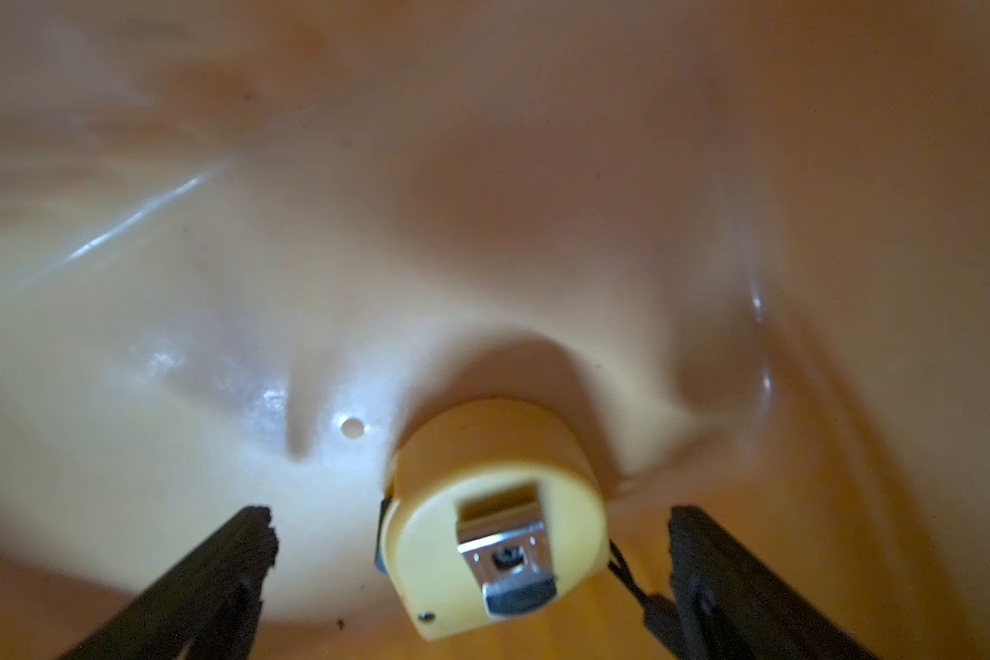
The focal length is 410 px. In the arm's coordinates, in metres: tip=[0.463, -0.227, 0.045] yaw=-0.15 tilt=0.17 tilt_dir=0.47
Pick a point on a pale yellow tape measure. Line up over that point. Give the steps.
Pale yellow tape measure: at (497, 522)
Spot straight below the gripper: (457, 502)
Gap right in the picture ≈ 0.010 m
Gap up in the picture ≈ -0.005 m
Picture right, in the arm's axes = (cos(yaw), sin(yaw)) = (cos(-0.15), sin(-0.15)) = (0.989, -0.149)
Picture up, in the arm's axes = (-sin(yaw), cos(yaw)) = (0.149, 0.989)
Move = gap right · picture right + gap up · picture up = 0.010 · (0.989, -0.149) + (-0.005) · (0.149, 0.989) = (0.009, -0.006) m
New position = tip + move = (0.463, -0.227) + (0.009, -0.006) = (0.472, -0.233) m
Distance to move = √(0.009² + (-0.006)²) = 0.011 m
Lined up before moving (within 0.02 m)? 0.011 < 0.02, so yes
